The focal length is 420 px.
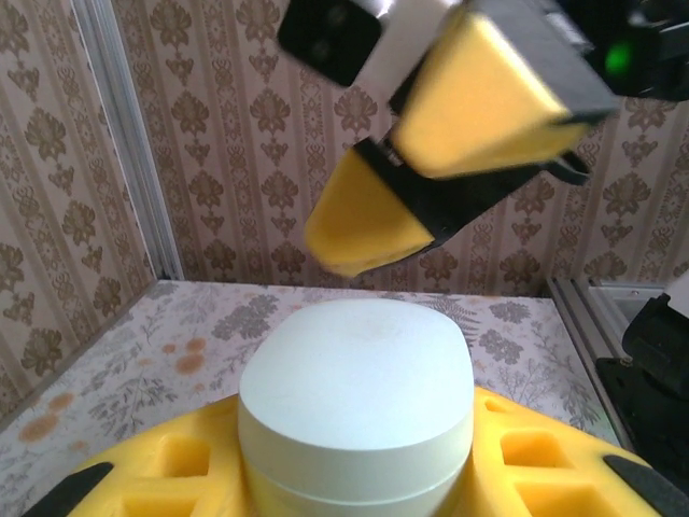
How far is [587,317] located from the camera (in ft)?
2.082

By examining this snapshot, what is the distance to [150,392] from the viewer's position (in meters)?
0.542

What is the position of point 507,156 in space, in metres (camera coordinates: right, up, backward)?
(0.043, 0.028, -0.114)

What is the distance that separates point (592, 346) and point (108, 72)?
0.843 metres

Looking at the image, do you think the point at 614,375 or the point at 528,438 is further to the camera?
the point at 614,375

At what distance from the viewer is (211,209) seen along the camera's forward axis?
30.85 inches

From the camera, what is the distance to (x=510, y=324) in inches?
24.72

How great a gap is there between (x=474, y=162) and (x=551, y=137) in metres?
0.025

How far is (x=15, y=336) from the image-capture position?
21.71 inches

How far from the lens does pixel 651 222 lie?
26.02 inches

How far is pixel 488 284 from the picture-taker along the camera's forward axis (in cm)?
76.0

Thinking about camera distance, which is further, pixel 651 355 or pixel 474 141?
pixel 651 355

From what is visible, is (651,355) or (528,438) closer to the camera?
(528,438)

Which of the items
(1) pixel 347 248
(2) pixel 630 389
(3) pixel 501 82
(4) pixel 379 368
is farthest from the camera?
(2) pixel 630 389

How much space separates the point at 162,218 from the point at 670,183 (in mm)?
862

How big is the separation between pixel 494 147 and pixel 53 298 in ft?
2.265

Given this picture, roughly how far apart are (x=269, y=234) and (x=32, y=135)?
1.246ft

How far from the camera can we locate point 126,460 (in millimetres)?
62

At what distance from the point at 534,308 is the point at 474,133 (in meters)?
0.624

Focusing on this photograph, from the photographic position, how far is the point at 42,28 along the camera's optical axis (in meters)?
0.572

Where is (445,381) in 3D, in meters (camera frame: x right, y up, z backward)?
(0.015, -0.019, -0.066)

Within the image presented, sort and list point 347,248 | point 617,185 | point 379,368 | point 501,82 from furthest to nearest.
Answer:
1. point 617,185
2. point 347,248
3. point 501,82
4. point 379,368

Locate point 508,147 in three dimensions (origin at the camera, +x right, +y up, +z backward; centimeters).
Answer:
(4.1, 2.9, -10.7)
